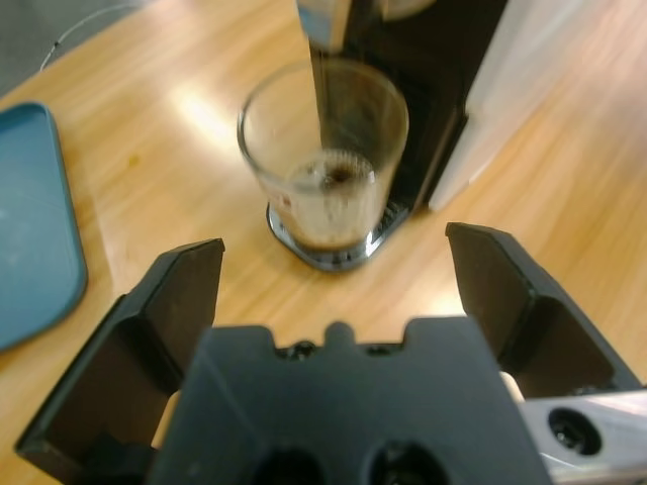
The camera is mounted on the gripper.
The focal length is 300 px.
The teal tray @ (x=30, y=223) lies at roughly 23.6 centimeters from the camera.
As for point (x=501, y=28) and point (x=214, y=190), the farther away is point (x=214, y=190).
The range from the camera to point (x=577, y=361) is 6.5 centimeters.
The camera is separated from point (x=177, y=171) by 25.3 centimeters.
